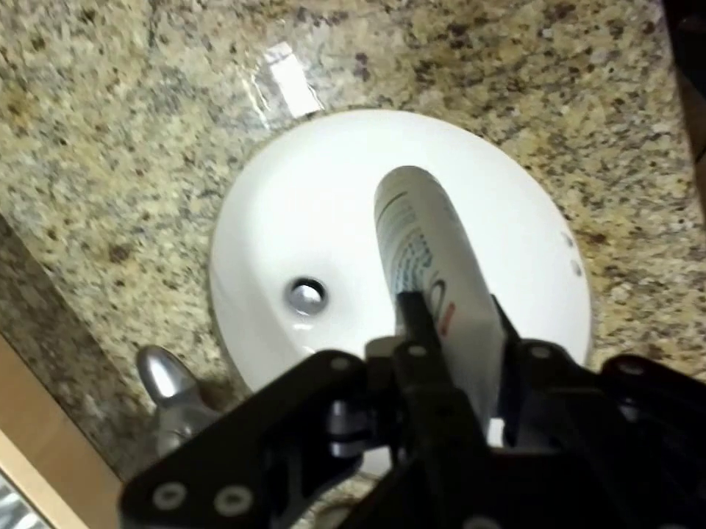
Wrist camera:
Q1. From this vantage point, how far off is the cylinder seen at x=425, y=236 in inches?
A1. 6.8

Q2. Which is the more faraway one, pixel x=468, y=51 or the white sink seen at x=297, y=220?
A2. white sink seen at x=297, y=220

Q3. What's the range from the camera to pixel x=298, y=347 in inches?
A3. 20.6

Q4. For my depth test, please say which of pixel x=230, y=378 and pixel x=40, y=26 is the farther object.
A4. pixel x=230, y=378

Q5. How far into the scene is pixel x=399, y=394, counting from the camera in inches?
A5. 4.4

Q6. From the camera, how far is pixel x=562, y=432 in inches?
A6. 3.8

